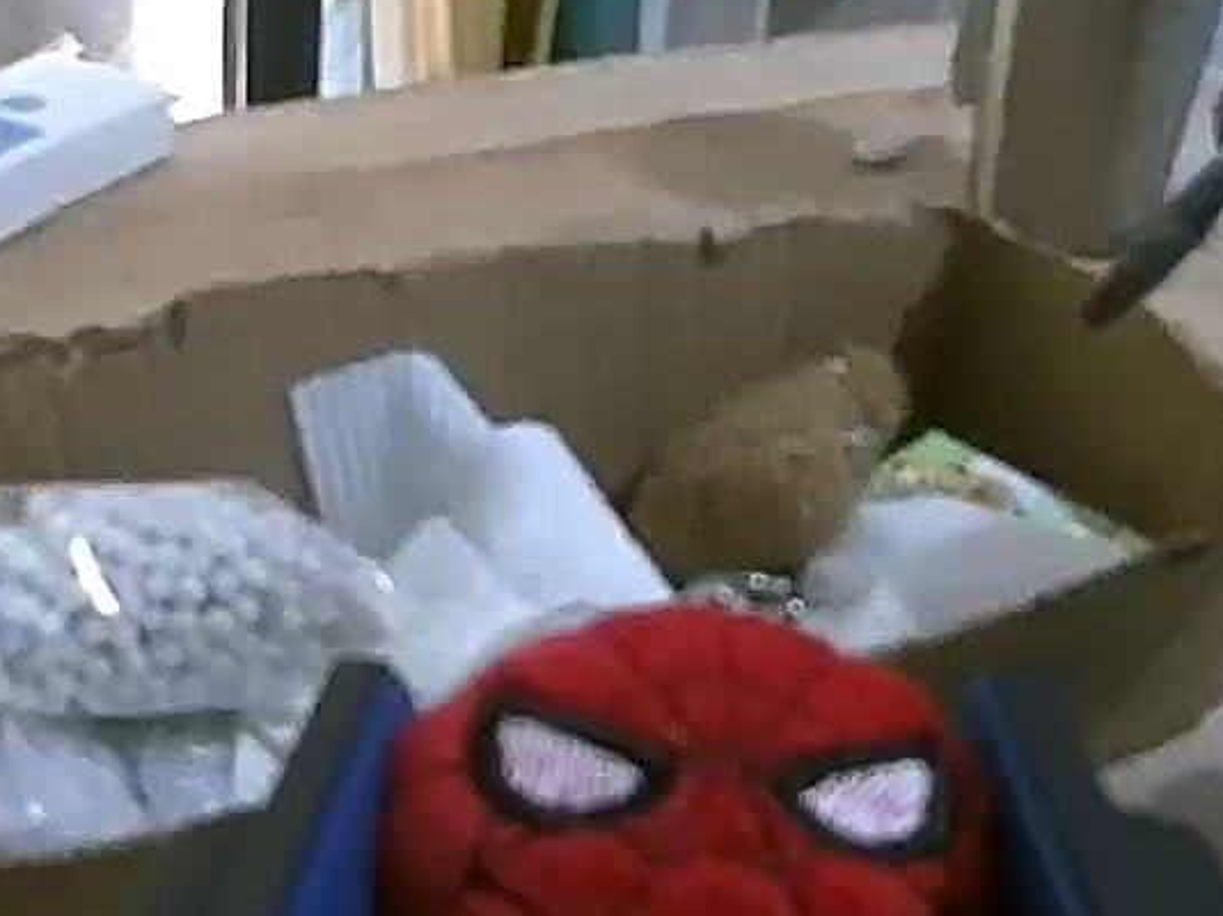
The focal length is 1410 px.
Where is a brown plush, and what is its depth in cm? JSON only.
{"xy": [782, 443], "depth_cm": 27.7}
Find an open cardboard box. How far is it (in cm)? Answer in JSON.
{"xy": [1148, 580], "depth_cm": 22.3}
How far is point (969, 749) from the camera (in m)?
0.109
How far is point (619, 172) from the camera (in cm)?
50.7
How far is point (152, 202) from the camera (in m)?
0.449
